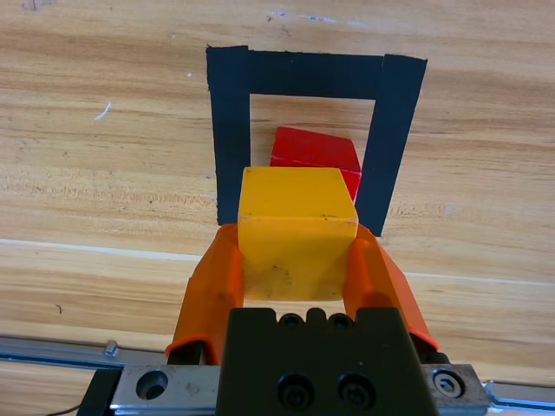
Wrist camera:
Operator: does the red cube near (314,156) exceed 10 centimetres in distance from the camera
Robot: Yes.
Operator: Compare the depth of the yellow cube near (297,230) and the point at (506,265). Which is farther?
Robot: The point at (506,265).
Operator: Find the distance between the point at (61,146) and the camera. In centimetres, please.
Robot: 19.4 centimetres.
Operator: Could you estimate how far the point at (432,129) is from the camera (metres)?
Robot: 0.172 metres.
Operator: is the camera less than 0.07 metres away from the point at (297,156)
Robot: No.
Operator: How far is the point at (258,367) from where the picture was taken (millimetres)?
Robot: 68 millimetres.
